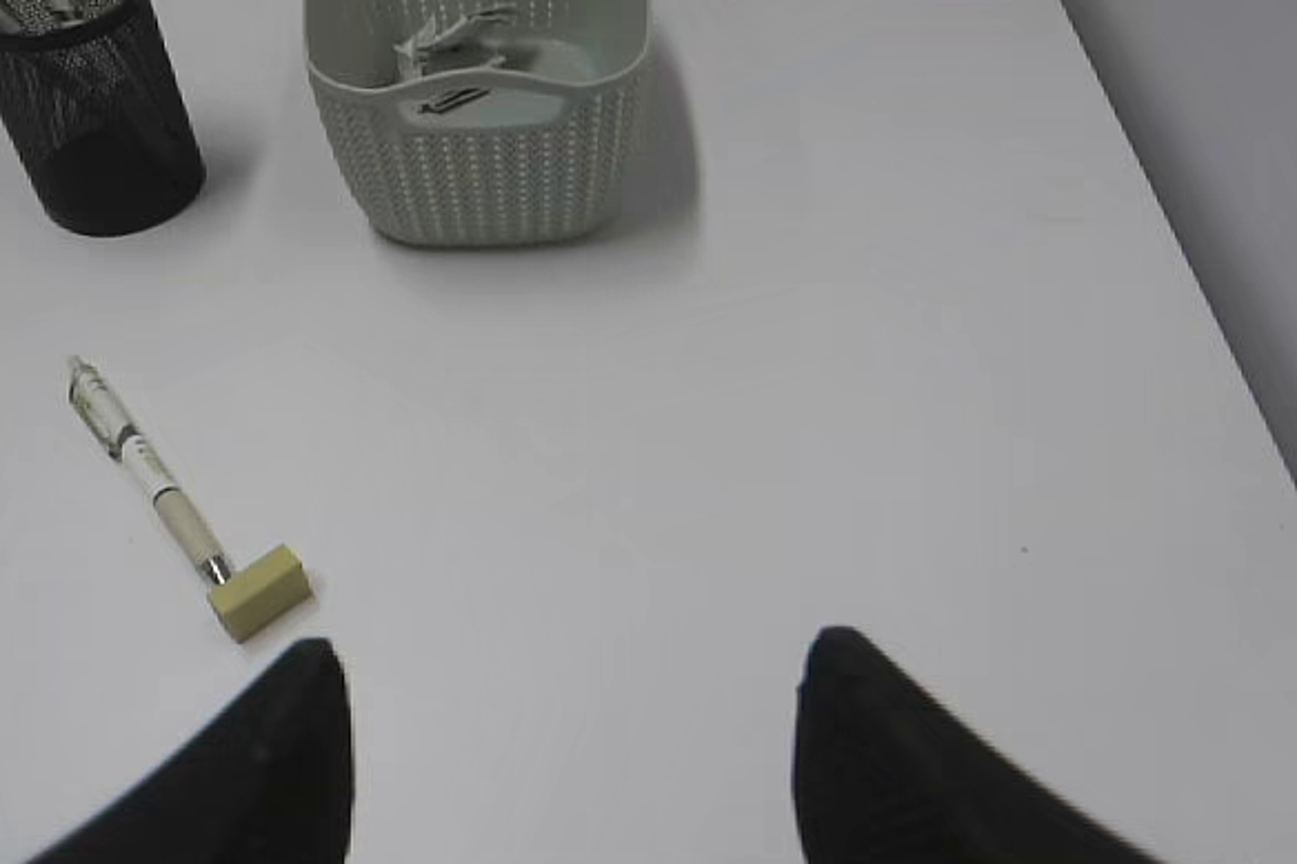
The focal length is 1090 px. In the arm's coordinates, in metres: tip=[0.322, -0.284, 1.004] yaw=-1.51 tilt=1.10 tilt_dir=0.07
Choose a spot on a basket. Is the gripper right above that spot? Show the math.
Basket: at (480, 123)
Going straight down, the gripper lands: below the picture
Gap right in the picture ≈ -0.036 m
Gap up in the picture ≈ 0.334 m
Picture right, in the arm's axes = (cos(yaw), sin(yaw)) = (cos(-1.51), sin(-1.51)) = (0.061, -0.998)
Picture up, in the arm's axes = (-sin(yaw), cos(yaw)) = (0.998, 0.061)
Move = gap right · picture right + gap up · picture up = -0.036 · (0.061, -0.998) + 0.334 · (0.998, 0.061) = (0.331, 0.056) m
New position = tip + move = (0.322, -0.284) + (0.331, 0.056) = (0.653, -0.228) m
Distance to move = √(0.331² + 0.056²) = 0.336 m
Lined up (within 0.02 m)? 0.336 ≥ 0.02, so no
